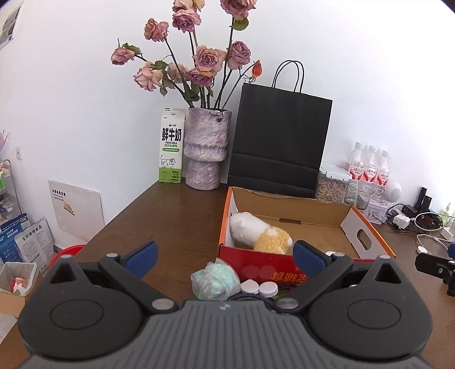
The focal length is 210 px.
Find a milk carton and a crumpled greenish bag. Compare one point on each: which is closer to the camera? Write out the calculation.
Milk carton: pixel (171, 148), depth ≈ 62.5 cm
Crumpled greenish bag: pixel (215, 280), depth ≈ 25.8 cm
Comparison: 25.8 < 62.5
Answer: crumpled greenish bag
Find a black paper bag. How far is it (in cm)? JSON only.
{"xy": [280, 142], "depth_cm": 56.3}
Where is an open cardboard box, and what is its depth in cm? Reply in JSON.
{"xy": [355, 218], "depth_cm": 45.8}
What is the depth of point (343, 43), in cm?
50.3
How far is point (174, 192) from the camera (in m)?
0.608
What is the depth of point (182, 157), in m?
0.660
